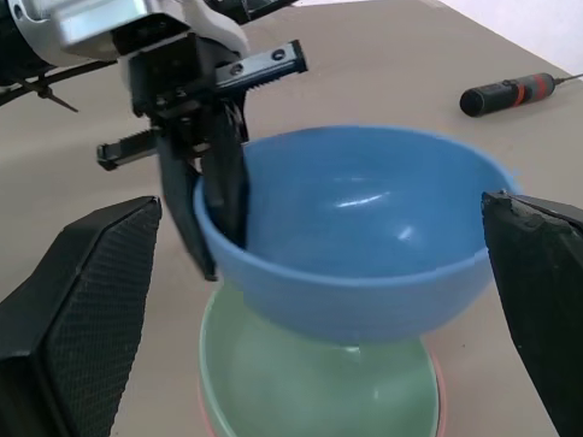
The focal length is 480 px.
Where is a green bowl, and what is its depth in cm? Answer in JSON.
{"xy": [277, 388], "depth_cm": 28.6}
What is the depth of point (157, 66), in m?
0.21
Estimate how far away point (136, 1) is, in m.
0.18
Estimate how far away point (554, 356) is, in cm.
7.4
